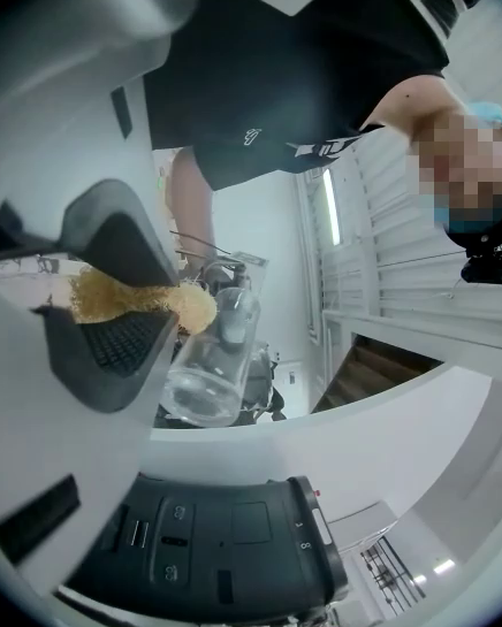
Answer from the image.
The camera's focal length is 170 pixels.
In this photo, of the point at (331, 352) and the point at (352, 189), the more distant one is the point at (331, 352).
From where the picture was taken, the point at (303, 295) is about three hundred forty-eight centimetres away.
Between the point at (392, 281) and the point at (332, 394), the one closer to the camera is the point at (392, 281).
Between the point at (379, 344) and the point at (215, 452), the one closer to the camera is the point at (215, 452).
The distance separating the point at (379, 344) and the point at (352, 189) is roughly two hundred nine centimetres.
